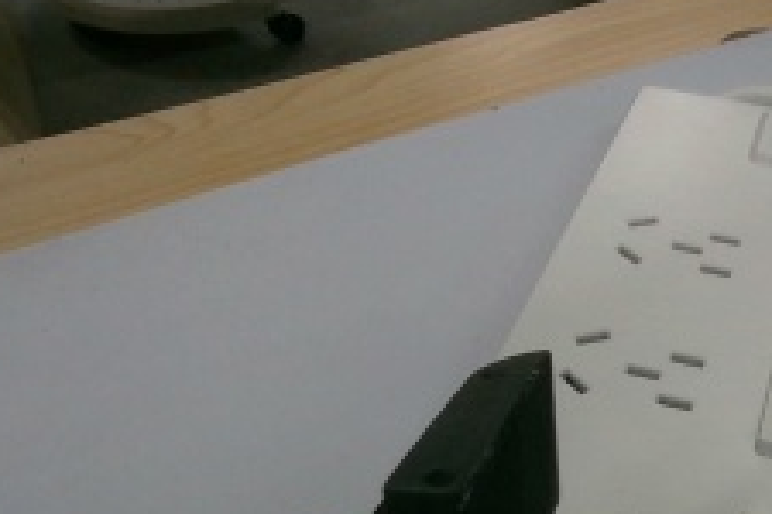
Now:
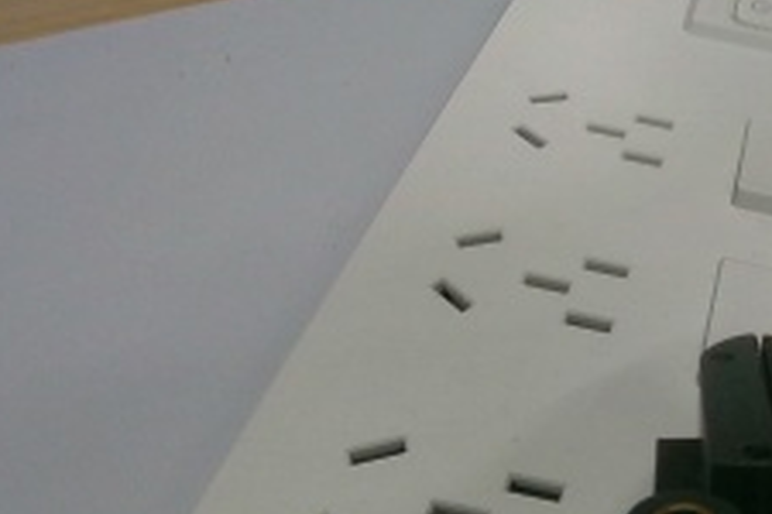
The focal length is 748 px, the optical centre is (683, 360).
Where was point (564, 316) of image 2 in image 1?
[656, 398]
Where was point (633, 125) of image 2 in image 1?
[708, 242]
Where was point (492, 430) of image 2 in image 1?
[605, 483]
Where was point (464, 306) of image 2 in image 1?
[583, 390]
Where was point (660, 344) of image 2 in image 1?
[728, 420]
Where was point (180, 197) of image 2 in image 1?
[363, 298]
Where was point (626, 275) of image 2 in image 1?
[702, 366]
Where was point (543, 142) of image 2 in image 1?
[638, 259]
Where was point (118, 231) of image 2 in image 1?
[321, 326]
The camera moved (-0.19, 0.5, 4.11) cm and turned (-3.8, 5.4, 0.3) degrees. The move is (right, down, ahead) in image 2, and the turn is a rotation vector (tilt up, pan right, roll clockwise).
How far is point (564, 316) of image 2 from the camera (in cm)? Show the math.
Same point in image 1: (656, 398)
Lens distortion: small
Corrected for the turn = (656, 398) rotated by (3.8, -5.4, -0.3) degrees = (585, 349)
Disparity in y = 349 − 316 = 33 px
Pixels from centre = 349 − 360 = -11 px
Depth = (focal length × move down − pixels from centre × move ahead) / disparity = (748 × 0.5 − (-11) × 4.11) / 33 = (374 − (-45.21)) / 33 = 419.21 / 33 = 12.7 cm
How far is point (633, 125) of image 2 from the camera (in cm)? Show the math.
Same point in image 1: (708, 242)
Lens distortion: small
Corrected for the turn = (708, 242) rotated by (3.8, -5.4, -0.3) degrees = (637, 190)
Disparity in y = 190 − 125 = 65 px
Pixels from centre = 190 − 360 = -170 px
Depth = (focal length × move down − pixels from centre × move ahead) / disparity = (748 × 0.5 − (-170) × 4.11) / 65 = (374 − (-698.7)) / 65 = 1072.7 / 65 = 16.5 cm
